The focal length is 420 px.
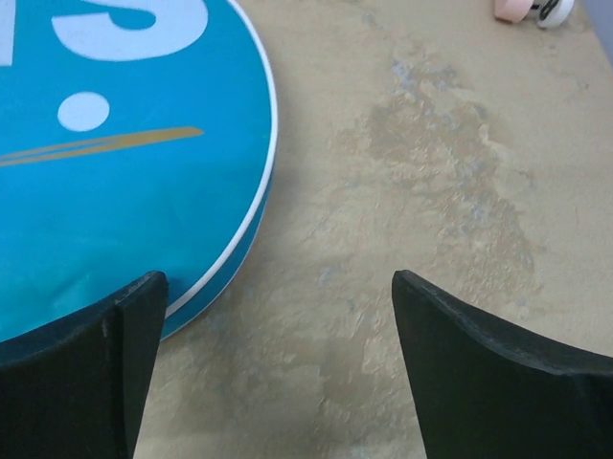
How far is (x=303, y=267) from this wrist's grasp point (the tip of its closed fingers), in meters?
0.05

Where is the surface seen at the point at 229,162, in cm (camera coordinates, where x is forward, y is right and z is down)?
(17.6, -3.3, -2.9)

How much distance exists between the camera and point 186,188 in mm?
167

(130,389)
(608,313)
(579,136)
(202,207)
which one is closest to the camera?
(130,389)

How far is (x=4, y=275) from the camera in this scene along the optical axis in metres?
0.14

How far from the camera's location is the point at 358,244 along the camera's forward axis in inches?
8.11

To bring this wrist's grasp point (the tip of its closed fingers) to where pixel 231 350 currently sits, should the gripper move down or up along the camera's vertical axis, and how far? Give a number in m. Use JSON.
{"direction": "down", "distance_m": 0.034}

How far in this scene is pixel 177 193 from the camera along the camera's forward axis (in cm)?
16.6

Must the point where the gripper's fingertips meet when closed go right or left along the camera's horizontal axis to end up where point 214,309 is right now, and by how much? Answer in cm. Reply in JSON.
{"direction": "left", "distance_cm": 3.1}

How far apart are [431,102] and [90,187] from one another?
19.4cm

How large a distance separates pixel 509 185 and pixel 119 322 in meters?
0.21

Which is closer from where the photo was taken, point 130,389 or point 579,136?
point 130,389

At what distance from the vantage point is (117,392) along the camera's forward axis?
0.342ft

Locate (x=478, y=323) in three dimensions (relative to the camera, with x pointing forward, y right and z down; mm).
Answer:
(96, 39, 22)

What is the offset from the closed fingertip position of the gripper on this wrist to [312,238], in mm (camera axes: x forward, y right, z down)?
(54, 13, -13)

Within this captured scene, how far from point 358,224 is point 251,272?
59 millimetres

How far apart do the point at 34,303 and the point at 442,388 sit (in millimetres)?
134

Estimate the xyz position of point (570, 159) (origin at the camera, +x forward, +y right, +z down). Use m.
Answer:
(0.254, 0.156, -0.042)

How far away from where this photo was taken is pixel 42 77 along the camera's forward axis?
0.17 metres

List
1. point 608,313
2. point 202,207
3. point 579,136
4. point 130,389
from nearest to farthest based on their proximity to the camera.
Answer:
point 130,389, point 202,207, point 608,313, point 579,136

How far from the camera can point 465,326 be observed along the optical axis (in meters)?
0.10

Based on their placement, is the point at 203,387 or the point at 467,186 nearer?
the point at 203,387

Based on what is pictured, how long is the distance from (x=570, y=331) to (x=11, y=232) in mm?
249

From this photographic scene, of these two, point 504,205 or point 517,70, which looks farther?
point 517,70

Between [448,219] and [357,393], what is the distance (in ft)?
0.33

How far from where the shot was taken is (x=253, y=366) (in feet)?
0.57

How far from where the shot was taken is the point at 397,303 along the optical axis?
0.15 metres
